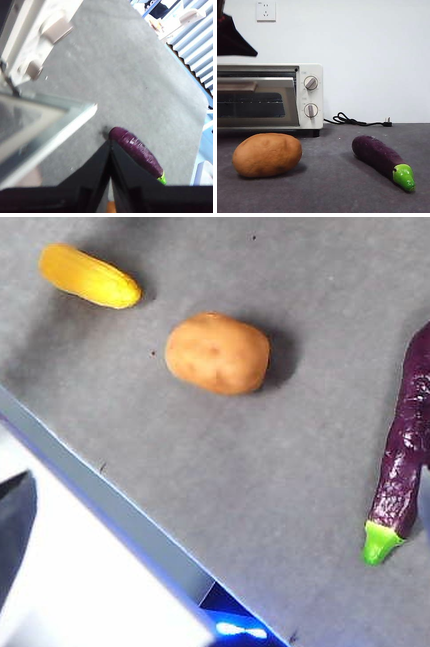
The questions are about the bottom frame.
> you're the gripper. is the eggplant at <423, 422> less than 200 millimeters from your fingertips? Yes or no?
no
